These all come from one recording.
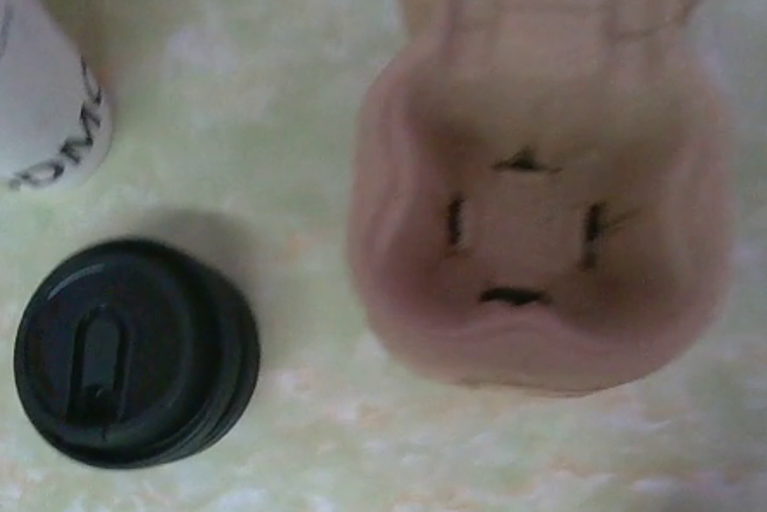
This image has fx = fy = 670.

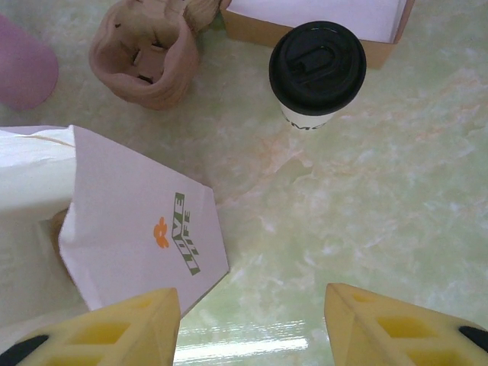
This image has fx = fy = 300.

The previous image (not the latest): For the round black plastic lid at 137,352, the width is 9.0 cm.
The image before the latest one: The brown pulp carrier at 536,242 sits 22.6 cm from the camera.
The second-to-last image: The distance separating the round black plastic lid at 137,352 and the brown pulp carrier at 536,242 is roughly 14.8 cm.
